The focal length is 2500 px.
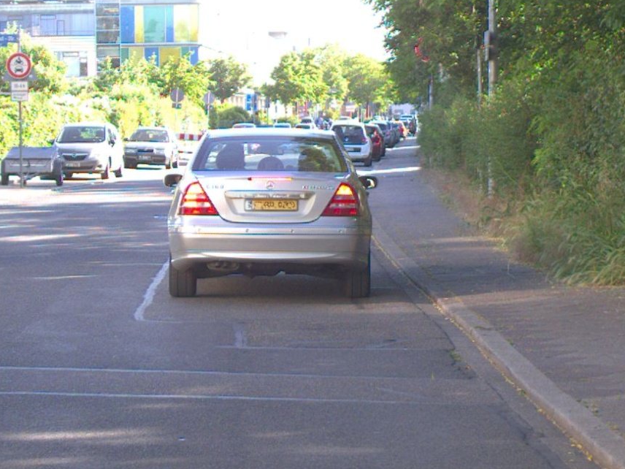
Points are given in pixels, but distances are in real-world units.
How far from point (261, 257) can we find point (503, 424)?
722 cm

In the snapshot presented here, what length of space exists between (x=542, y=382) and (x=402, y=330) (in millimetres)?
3449

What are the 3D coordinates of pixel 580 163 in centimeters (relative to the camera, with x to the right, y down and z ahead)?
(275, -73, 2568)

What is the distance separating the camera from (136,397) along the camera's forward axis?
1359 cm

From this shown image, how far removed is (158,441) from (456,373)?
12.5 ft

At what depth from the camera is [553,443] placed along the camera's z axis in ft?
39.6

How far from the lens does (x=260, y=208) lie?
19.5 metres

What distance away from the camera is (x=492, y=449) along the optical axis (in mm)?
11627

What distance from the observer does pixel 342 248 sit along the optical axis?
19.8 metres

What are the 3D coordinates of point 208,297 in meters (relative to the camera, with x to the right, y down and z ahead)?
(-0.86, 0.52, 20.63)

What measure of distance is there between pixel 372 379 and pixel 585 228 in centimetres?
1064

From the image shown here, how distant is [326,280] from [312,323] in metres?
2.38

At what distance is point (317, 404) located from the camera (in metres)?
13.6

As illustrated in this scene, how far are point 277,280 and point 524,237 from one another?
31.5 ft

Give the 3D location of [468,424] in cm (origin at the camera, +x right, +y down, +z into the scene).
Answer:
(79, 95, 1269)

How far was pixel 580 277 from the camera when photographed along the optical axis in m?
21.4

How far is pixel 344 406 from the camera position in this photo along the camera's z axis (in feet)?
44.0

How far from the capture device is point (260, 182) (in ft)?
64.9
